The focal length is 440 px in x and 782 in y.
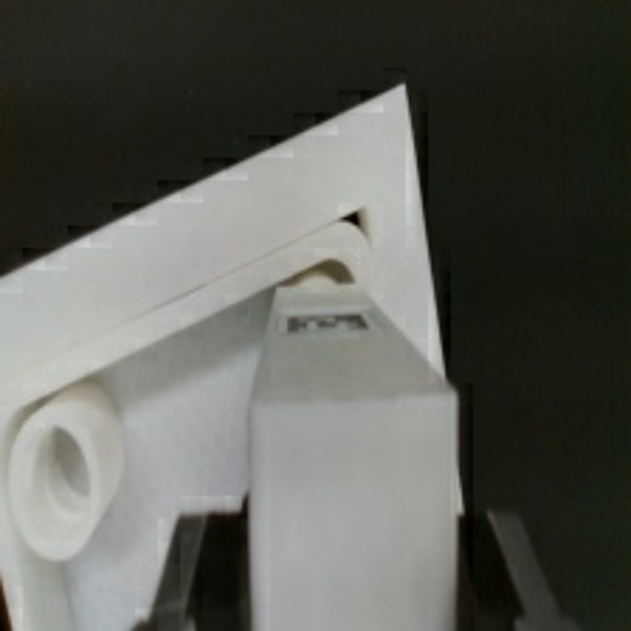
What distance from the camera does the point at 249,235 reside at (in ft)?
0.54

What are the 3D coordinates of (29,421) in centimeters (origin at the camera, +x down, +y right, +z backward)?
(2.4, -11.0, -16.9)

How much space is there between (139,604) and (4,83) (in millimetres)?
137

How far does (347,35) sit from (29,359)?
0.14 metres

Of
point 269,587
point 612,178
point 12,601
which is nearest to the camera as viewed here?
point 269,587

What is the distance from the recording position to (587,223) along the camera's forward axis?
7.91 inches

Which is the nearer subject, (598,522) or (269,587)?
(269,587)

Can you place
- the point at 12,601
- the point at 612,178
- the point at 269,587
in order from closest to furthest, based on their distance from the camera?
1. the point at 269,587
2. the point at 12,601
3. the point at 612,178

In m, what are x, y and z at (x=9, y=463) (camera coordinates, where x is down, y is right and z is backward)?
(0.033, -0.119, -0.171)

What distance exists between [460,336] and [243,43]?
11.9 cm

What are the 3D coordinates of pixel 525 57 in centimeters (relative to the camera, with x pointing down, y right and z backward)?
(-6.2, 8.9, -19.4)

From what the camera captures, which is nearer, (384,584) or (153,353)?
(384,584)

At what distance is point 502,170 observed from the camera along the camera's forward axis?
19.7 centimetres

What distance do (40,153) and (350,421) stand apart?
174mm

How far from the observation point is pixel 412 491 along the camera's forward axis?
0.07 m

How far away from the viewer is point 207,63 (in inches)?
7.33

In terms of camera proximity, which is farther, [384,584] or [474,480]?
[474,480]

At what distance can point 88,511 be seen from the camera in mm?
175

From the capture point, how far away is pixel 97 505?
17.2 cm

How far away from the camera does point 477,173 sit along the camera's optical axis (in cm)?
19.6

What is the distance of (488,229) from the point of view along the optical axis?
198mm

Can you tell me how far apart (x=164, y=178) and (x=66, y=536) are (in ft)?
0.29
